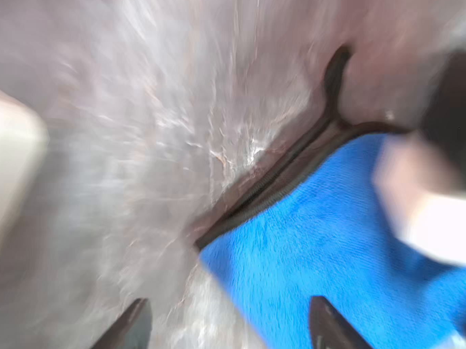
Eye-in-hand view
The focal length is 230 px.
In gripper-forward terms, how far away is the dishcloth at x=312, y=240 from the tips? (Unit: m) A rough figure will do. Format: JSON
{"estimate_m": 0.07}
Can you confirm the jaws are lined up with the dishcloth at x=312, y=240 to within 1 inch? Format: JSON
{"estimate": false}
